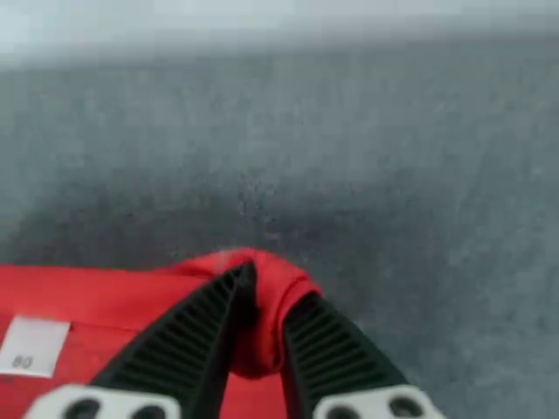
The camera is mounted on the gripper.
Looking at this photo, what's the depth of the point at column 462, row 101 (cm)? 41.4 centimetres
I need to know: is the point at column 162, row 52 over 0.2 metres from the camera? yes
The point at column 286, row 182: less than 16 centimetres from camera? no
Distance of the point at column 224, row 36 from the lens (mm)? 452 millimetres
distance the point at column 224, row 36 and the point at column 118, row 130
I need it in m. 0.162 metres
